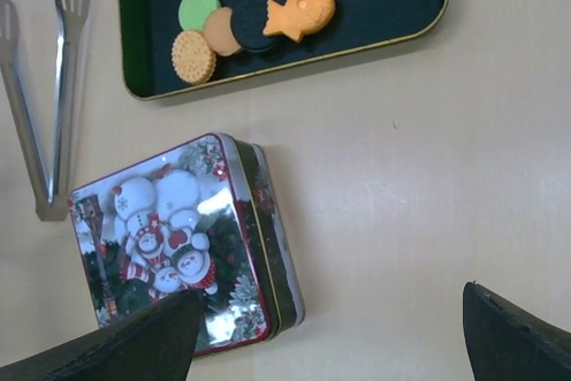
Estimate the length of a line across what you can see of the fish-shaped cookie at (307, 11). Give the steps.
Physical size: about 6.4 cm
Edges: (264, 29), (334, 1)
Apparent size = sqrt((334 - 264)^2 + (29 - 1)^2) = 75 px
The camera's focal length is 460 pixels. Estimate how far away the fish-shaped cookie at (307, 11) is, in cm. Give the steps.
Distance = focal length * physical size / apparent size = 460 * 6.4 / 75 = 39.3 cm
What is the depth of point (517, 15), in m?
0.339
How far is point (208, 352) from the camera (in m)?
0.363
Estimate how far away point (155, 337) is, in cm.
11.5
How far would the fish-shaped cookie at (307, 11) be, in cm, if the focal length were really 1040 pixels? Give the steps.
Distance = focal length * physical size / apparent size = 1040 * 6.4 / 75 = 88.7 cm
